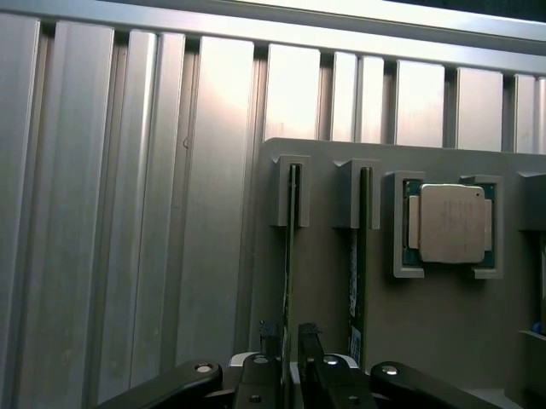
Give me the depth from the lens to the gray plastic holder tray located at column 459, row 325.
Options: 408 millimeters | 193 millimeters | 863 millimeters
193 millimeters
